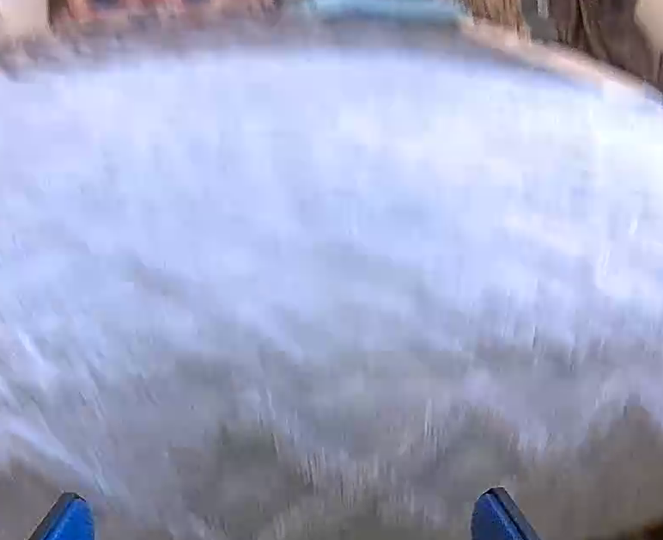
Operator: Camera distance of the spot at pixel (8,282) in centimeters? Digits only.
Robot: 22.1
Operator: Give me the depth of the spot at pixel (292,205). Report lengths in centimeters. Digits only.
Robot: 31.0
Operator: Based on this photo, what's the distance between the spot at pixel (561,68) and the spot at pixel (163,154) in centimeters? Digits only.
Robot: 121.7
